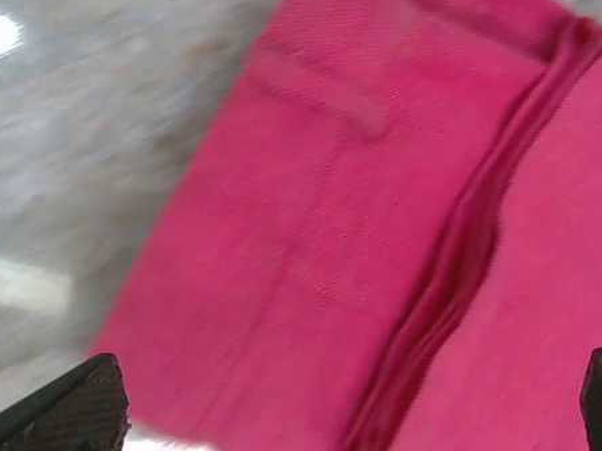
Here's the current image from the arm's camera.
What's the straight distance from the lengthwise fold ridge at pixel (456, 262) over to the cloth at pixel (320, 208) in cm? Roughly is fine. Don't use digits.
Six centimetres
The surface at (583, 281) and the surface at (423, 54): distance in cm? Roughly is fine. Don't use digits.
Twelve centimetres
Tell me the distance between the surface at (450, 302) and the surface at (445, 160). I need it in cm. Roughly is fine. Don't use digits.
Five centimetres
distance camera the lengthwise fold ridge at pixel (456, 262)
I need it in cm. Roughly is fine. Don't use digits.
Nineteen centimetres
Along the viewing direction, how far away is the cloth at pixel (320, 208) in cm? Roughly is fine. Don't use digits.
Eighteen centimetres
